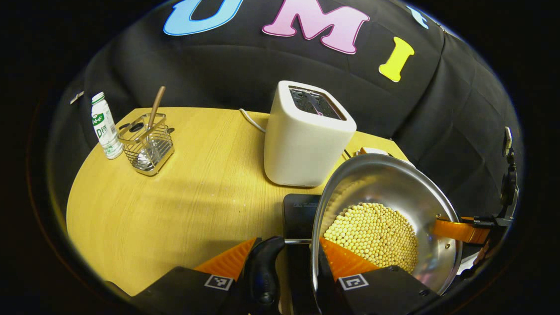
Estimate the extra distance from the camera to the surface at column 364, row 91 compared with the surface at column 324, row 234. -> The surface at column 364, row 91 is 43 centimeters farther back.
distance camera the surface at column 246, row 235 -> Depth: 22 centimeters.
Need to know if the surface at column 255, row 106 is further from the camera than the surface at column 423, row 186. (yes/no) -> Yes
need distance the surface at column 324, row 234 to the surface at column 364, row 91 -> Approximately 69 centimeters.
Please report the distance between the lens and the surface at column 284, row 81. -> Somewhere near 33 centimeters.
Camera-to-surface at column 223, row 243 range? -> It's roughly 19 centimeters from the lens.
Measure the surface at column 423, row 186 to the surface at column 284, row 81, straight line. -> About 37 centimeters apart.
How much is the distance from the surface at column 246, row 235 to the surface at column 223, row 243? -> ~4 centimeters
